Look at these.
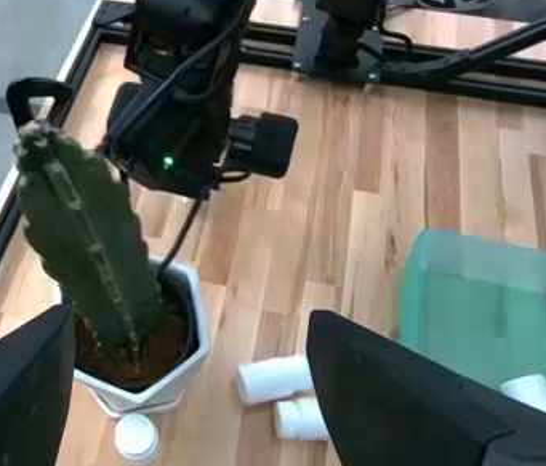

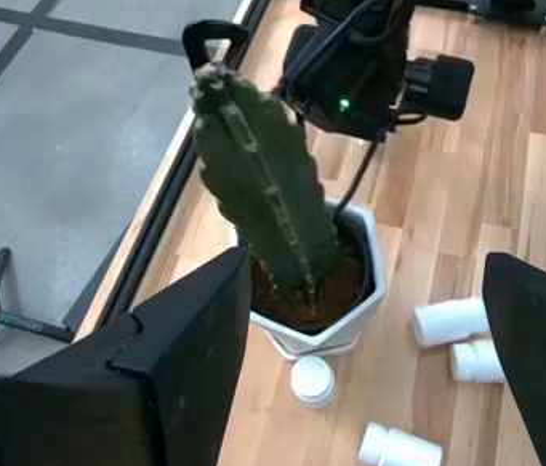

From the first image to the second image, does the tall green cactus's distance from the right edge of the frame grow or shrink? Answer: Shrink
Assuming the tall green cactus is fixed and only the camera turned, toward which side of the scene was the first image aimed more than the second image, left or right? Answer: Right
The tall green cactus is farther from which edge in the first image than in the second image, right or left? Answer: Right
